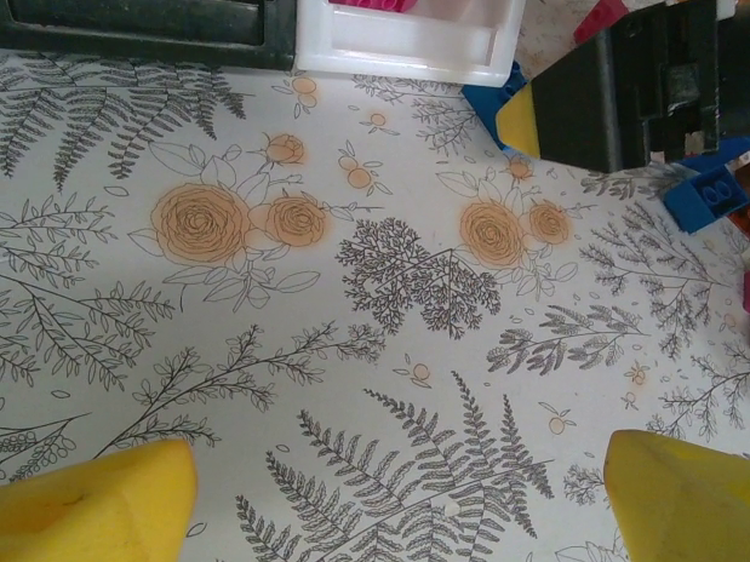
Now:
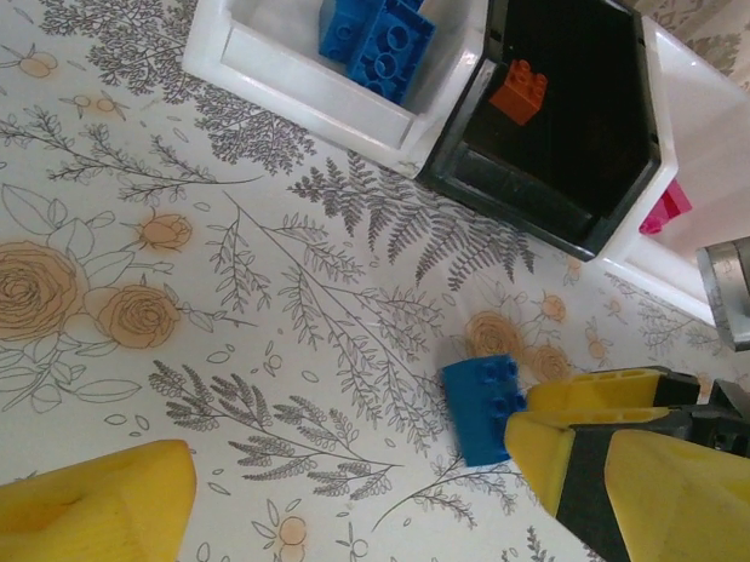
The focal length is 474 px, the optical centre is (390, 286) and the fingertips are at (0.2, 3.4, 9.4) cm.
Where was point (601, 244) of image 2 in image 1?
[290, 37]
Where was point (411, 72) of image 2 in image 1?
out of view
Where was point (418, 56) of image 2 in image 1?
out of view
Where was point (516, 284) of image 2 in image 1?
[221, 138]
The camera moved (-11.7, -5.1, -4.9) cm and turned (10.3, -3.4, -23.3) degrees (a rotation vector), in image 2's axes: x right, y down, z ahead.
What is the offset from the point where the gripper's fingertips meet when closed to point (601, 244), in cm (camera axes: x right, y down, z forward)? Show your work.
Match in image 1: (290, 37)
Lens distortion: small
Without the rotation = (290, 37) rotated by (-10.3, 3.4, 23.3) degrees = (406, 124)
Disparity in x = 406 - 601 = -195 px
Pixels from centre = 406 - 390 = 16 px
Depth = (focal length * move right - pixels from centre * move ahead) / disparity = (474 * (-11.7) - 16 * (-4.9)) / (-195) = (-5545.8 - (-78.4)) / (-195) = -5467.4 / (-195) = 28.0 cm
Right of the camera = (x - centre x) * depth / focal length = (601 - 390) * 28.0 / 474 = 12.5 cm
Down from the camera = (y - centre y) * depth / focal length = (244 - 286) * 28.0 / 474 = -2.5 cm
From the fingertips = (right, down, depth) - fingertips = (12.5, -2.5, 28.0) - (0.2, 3.4, 9.4) = (12.3, -5.9, 18.6) cm
Between the fingers? no
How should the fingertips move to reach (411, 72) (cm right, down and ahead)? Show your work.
Match in image 1: out of view, so can't triangulate
Estimated depth: about 25.7 cm
Right of the camera = (x - centre x) * depth / focal length = (411 - 390) * 25.7 / 474 = 1.1 cm
Down from the camera = (y - centre y) * depth / focal length = (72 - 286) * 25.7 / 474 = -11.6 cm
From the fingertips = (right, down, depth) - fingertips = (1.1, -11.6, 25.7) - (0.2, 3.4, 9.4) = (0.9, -15.0, 16.3) cm
Between the fingers? no
